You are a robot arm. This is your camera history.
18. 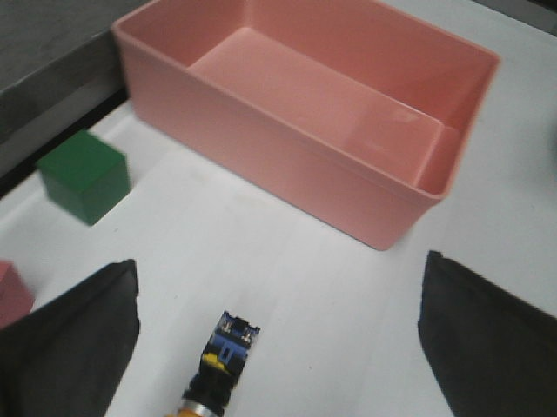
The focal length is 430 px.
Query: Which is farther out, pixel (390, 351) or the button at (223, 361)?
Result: pixel (390, 351)
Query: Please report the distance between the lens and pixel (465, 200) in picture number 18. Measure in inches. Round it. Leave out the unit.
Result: 18
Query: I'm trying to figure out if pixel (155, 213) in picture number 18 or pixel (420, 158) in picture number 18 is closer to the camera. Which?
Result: pixel (155, 213) in picture number 18
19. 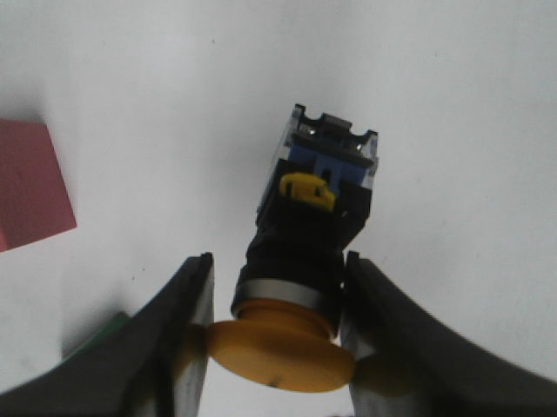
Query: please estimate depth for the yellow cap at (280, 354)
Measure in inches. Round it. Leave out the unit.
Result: 4
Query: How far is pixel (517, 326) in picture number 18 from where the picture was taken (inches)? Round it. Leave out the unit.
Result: 3
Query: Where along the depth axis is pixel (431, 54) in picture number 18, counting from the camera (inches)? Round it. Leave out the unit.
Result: 19
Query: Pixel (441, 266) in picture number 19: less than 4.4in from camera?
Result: No.
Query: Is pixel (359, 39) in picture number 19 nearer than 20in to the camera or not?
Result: Yes.
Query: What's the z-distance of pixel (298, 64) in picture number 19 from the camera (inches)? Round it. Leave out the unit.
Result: 9
